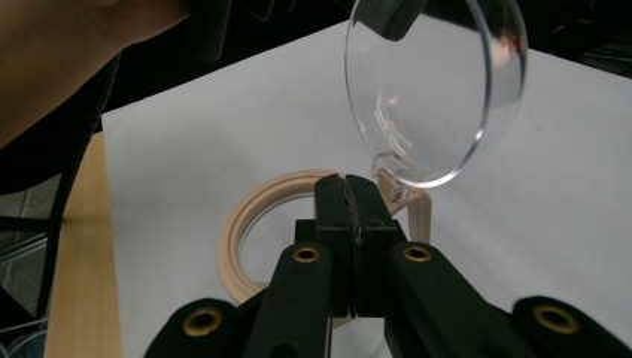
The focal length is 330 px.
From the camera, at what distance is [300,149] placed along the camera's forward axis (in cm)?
32.9

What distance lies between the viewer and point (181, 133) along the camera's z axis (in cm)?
37.9

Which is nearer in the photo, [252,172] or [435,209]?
[435,209]

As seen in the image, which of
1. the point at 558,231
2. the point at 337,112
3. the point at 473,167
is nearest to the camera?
the point at 558,231

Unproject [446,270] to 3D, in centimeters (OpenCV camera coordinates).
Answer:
(2.6, 1.8, 6.4)

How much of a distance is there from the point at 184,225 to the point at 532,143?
1.027ft

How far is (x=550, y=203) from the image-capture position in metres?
0.238

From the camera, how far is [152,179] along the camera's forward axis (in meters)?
0.331

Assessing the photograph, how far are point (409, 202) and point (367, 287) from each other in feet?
0.279

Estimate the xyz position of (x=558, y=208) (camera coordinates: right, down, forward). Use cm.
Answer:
(17.7, 2.1, 23.4)

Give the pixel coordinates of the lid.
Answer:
(433, 90)

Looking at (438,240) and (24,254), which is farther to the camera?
(24,254)

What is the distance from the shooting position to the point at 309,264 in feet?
0.221

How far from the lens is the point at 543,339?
0.166 feet

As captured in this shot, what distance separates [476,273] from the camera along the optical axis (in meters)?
0.211

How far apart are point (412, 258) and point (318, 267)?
0.020 meters

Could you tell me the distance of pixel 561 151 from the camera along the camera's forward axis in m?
0.271

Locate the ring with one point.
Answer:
[239,230]
